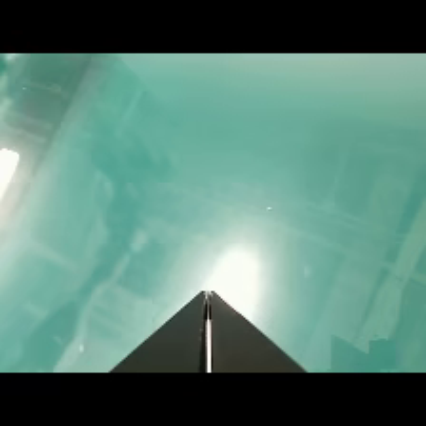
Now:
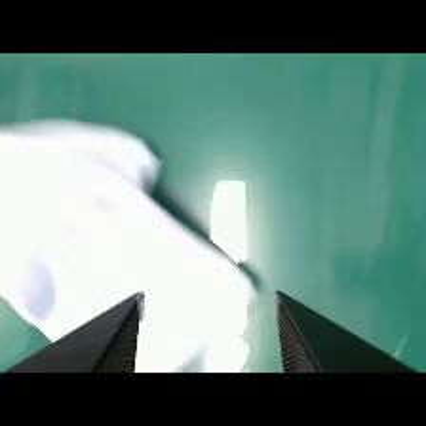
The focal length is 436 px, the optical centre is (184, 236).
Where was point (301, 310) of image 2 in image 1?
on the gripper
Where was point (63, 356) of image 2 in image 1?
on the gripper
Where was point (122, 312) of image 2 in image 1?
on the gripper
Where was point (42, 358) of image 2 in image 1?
on the gripper
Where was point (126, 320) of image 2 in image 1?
on the gripper
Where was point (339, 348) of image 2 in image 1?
on the gripper
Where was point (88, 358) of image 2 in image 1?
on the gripper
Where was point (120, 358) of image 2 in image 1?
on the gripper
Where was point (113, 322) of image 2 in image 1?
on the gripper
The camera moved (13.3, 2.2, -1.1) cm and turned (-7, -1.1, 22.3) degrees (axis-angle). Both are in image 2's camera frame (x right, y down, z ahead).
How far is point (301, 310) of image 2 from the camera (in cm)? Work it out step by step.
Match in image 1: it moves with the camera, so can't triangulate
Estimated depth: about 14.3 cm
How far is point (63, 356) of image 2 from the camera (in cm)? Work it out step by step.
Match in image 1: it moves with the camera, so can't triangulate
Estimated depth: about 11.3 cm
